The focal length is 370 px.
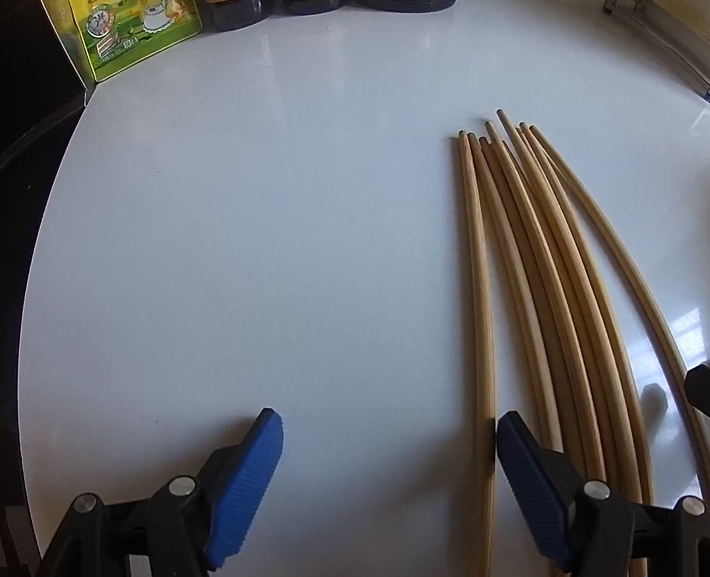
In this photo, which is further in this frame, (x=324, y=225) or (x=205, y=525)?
(x=324, y=225)

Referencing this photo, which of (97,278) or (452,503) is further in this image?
(97,278)

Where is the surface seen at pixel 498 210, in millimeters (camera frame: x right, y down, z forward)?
(64, -36, 153)

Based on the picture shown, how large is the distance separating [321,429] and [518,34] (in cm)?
35.1

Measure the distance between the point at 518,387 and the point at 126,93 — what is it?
1.185 feet

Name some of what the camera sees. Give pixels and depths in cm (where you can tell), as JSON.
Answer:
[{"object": "yellow seasoning pouch", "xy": [124, 12]}, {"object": "white counter", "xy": [272, 249], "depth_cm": 15.4}]

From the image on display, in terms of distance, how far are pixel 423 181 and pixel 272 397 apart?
117 millimetres

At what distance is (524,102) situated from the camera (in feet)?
0.644

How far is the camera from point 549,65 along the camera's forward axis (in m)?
0.224

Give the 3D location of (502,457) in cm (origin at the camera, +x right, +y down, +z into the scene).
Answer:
(4.7, 5.4, 10.1)

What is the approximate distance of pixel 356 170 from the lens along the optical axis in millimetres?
171

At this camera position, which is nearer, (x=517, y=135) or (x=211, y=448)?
(x=211, y=448)

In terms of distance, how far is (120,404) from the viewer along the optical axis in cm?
12.7

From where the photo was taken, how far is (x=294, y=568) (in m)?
0.098

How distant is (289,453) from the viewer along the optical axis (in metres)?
0.117

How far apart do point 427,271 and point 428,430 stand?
6.2 cm

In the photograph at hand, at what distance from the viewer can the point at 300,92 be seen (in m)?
0.206

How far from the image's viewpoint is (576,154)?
174 mm
